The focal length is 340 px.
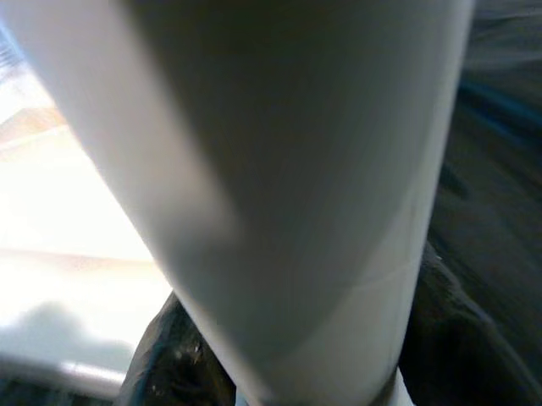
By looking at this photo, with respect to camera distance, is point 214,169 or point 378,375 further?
point 378,375

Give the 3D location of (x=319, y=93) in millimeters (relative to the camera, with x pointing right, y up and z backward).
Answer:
(5, 12, -38)

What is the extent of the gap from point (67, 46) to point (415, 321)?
0.07m

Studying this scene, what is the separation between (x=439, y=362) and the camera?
0.201ft

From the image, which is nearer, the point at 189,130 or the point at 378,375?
the point at 189,130

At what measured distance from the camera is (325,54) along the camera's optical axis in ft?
0.12

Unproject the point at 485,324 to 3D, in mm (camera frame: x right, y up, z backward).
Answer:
(33, -19, -52)

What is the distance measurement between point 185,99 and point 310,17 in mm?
16

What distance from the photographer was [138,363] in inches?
2.26

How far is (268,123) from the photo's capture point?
0.124 ft

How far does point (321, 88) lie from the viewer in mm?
38

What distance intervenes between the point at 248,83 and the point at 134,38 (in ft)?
0.04

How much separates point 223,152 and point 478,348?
0.175 feet

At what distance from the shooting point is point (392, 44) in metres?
0.04

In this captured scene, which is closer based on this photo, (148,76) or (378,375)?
(148,76)

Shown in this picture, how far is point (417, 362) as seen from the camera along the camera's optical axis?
0.208 ft

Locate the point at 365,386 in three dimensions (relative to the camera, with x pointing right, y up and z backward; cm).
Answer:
(1.7, -3.3, -6.0)

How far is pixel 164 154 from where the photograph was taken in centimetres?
4.1

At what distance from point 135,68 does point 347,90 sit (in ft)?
0.08

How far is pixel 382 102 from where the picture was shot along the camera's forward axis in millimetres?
43
